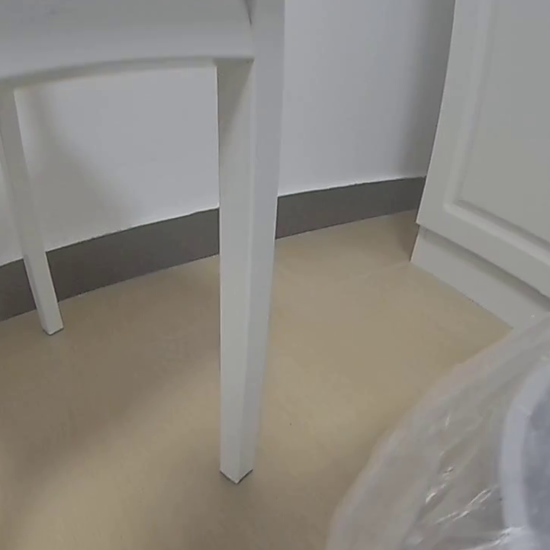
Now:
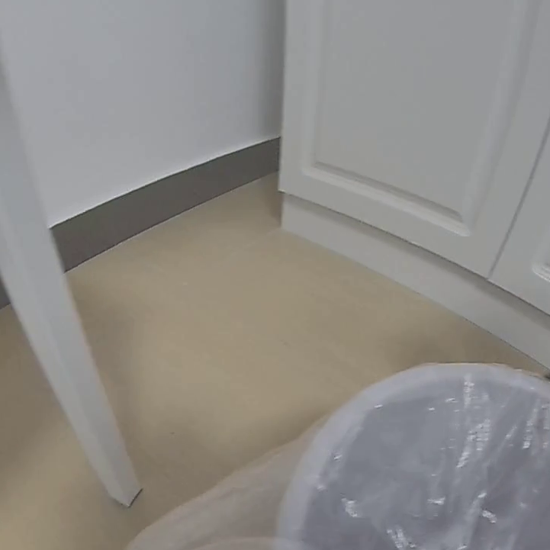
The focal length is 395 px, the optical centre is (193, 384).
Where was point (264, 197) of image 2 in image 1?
[397, 231]
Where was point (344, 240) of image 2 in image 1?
[474, 282]
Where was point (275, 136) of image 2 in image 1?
[417, 173]
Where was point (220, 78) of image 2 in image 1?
[374, 107]
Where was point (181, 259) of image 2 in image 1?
[313, 270]
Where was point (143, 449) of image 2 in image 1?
[259, 433]
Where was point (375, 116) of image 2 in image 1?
[526, 162]
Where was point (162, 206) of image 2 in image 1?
[299, 219]
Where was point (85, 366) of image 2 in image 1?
[263, 307]
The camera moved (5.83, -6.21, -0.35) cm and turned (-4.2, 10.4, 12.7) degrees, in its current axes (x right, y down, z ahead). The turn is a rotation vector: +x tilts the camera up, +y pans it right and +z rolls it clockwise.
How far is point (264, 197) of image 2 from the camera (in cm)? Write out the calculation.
In image 1: (397, 231)
Lens distortion: too large to triangulate
Estimated depth ~ 86.3 cm
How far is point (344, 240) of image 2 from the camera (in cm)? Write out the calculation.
In image 1: (474, 282)
Lens distortion: too large to triangulate
Estimated depth ~ 66.4 cm
